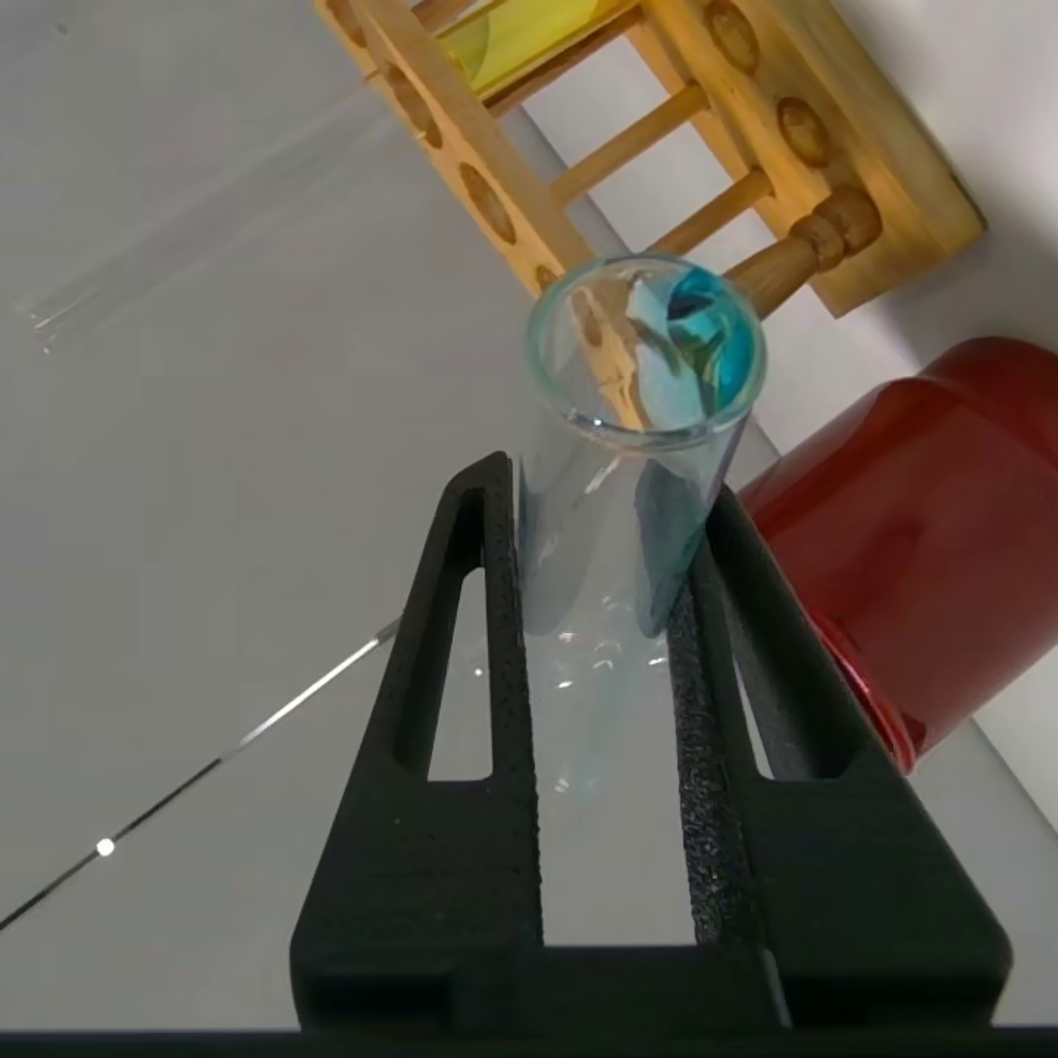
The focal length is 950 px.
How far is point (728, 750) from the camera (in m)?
0.085
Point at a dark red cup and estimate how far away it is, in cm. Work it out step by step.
Pixel: (958, 512)
Endpoints: (869, 394), (1055, 644)
Span in the image = √((1055 - 869)² + (644 - 394)²) = 312 px
True span ≈ 7.4 cm
Distance = focal length · true span / span in the image = 950 · 7.4 / 312 = 22.5 cm
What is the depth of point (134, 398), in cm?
41.1
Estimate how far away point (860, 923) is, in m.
0.068
